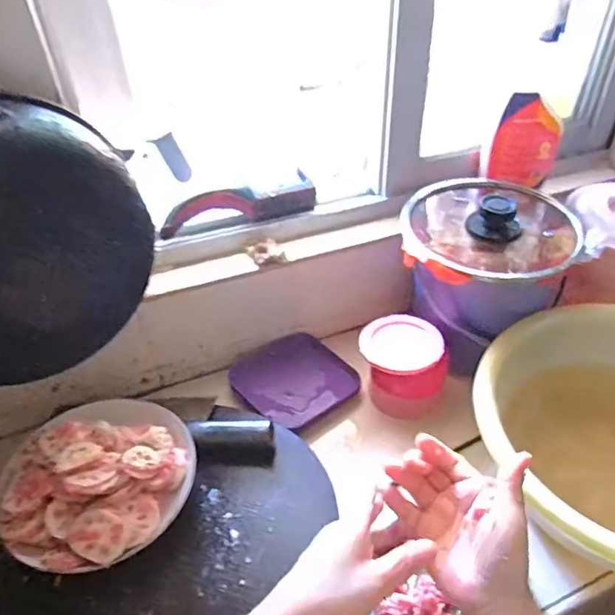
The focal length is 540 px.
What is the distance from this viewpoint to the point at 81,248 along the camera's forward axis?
568 millimetres

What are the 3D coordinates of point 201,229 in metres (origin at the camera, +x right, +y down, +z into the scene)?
(-0.134, -0.095, 0.750)

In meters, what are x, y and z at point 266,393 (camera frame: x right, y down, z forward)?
(-0.056, 0.124, 0.763)

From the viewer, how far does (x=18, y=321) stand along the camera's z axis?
21.99 inches

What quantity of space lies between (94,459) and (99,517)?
0.183 feet

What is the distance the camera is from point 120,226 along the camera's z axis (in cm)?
57.9

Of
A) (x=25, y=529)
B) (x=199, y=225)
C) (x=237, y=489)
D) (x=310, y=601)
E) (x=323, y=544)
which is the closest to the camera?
(x=310, y=601)

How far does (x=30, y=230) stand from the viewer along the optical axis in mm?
530

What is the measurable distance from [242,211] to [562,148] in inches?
21.52

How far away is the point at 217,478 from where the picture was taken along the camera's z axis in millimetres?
602

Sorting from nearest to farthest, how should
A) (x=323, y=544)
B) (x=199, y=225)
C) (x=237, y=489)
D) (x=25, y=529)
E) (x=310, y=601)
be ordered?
1. (x=310, y=601)
2. (x=323, y=544)
3. (x=25, y=529)
4. (x=237, y=489)
5. (x=199, y=225)

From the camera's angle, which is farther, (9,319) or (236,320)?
(236,320)

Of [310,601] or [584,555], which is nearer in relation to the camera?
[310,601]

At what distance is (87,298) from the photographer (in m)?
0.593

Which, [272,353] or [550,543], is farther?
[272,353]

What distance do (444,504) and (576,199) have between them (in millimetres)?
567

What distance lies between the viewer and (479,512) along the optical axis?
0.377 meters

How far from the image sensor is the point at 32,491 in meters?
0.529

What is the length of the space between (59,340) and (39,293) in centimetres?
5.7

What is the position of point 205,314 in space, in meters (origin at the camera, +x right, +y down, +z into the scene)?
(-0.130, 0.015, 0.729)

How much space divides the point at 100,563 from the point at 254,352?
0.368 m

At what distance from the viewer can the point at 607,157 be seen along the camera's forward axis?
0.908 m

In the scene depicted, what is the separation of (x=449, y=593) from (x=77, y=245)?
1.513 ft
